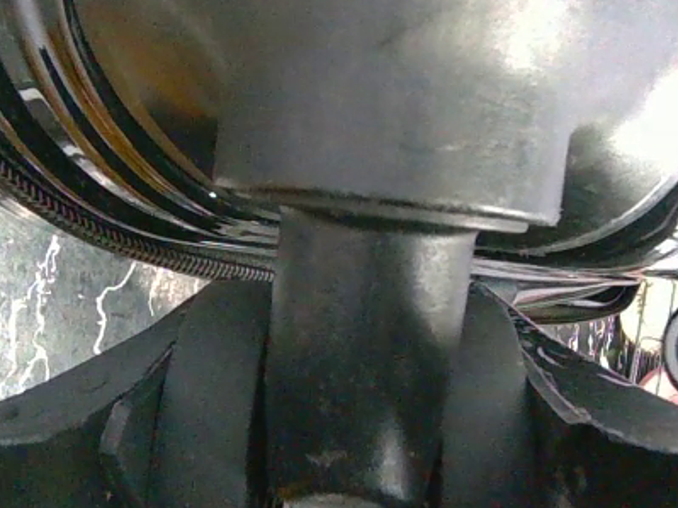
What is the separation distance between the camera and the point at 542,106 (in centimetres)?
8.0

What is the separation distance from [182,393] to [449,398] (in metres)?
0.036

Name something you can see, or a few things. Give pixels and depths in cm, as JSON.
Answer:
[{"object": "black stub", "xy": [362, 303], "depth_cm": 9.0}]

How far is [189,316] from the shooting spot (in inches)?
3.80

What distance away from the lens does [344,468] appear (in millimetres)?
95

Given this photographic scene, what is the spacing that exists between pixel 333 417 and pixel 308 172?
0.119 ft

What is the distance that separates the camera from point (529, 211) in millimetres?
81

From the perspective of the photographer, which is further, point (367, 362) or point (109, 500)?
point (367, 362)

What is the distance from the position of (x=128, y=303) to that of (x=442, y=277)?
22.3 centimetres

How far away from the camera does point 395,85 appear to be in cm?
7.6

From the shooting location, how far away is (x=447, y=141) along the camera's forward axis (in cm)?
7.7

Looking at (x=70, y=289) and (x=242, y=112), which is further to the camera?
(x=70, y=289)

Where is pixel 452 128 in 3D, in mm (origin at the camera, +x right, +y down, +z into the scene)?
(13, -15, 77)

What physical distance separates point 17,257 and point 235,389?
0.197 meters

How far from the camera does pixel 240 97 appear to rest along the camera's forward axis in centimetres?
8.4

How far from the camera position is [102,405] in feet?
0.251

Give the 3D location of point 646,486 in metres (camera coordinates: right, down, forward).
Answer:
(0.023, 0.017, 0.050)

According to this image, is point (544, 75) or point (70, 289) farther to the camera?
point (70, 289)
